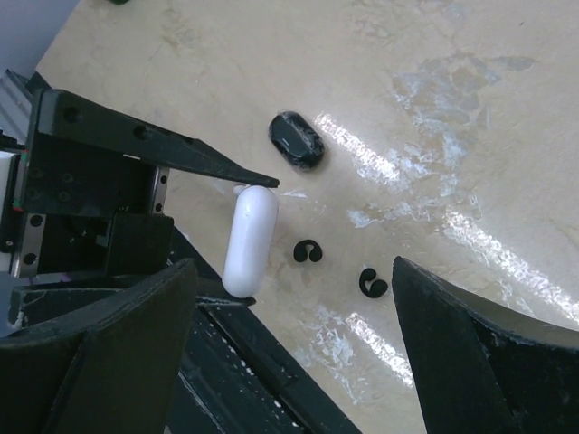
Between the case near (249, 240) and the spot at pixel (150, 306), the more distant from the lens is the case near (249, 240).
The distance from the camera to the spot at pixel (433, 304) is 10 cm.
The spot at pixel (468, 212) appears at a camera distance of 30 cm.
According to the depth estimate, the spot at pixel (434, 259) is 30 cm from the camera.
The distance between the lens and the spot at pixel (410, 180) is 32 cm.
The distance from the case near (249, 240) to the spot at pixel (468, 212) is 20 cm.
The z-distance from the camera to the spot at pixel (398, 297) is 14 cm.
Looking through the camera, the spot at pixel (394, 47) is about 34 cm away.
